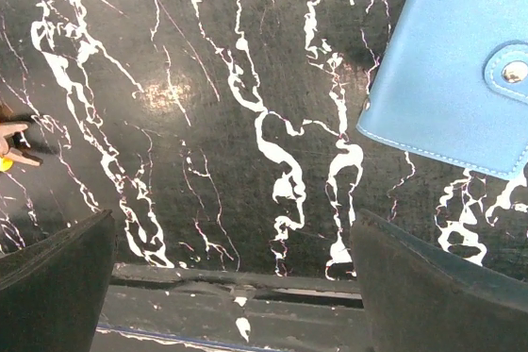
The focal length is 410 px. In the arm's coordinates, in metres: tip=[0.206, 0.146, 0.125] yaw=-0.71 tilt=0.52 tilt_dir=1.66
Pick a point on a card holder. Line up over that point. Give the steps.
Card holder: pixel (518, 0)
Where the gripper would land: (304, 108)
Error right in the image: about 0.087 m
Error up in the image: about 0.067 m
Image right, in the arm's axes = (cos(yaw), sin(yaw)) = (cos(-0.71), sin(-0.71)) = (0.758, -0.652)
Image up, in the arm's axes = (-sin(yaw), cos(yaw)) = (0.652, 0.758)
Move = error right * image right + error up * image up = 0.087 * (0.758, -0.652) + 0.067 * (0.652, 0.758) = (0.110, -0.006) m
Target = tip + move = (0.206, 0.146) + (0.110, -0.006) = (0.316, 0.140) m
Length of the move = sqrt(0.110^2 + (-0.006)^2) = 0.110 m
Lined up to begin with (within 0.02 m)? 0.110 >= 0.02, so no
